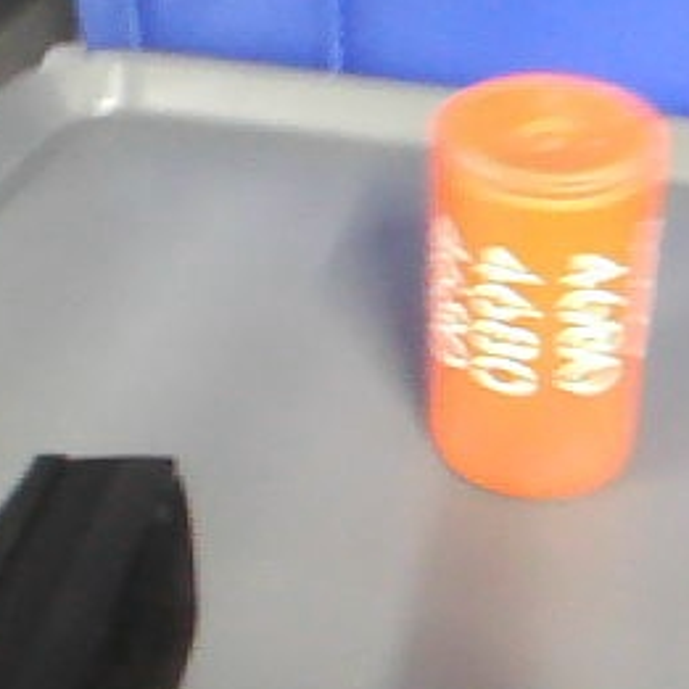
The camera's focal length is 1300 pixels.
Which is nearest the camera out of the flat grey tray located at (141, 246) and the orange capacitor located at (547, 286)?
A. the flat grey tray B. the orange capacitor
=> B
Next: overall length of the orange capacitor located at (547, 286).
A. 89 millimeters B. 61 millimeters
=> A
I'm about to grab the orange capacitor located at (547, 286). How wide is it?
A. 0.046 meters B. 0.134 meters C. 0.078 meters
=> A
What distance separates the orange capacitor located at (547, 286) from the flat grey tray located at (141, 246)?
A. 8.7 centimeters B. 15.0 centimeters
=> B
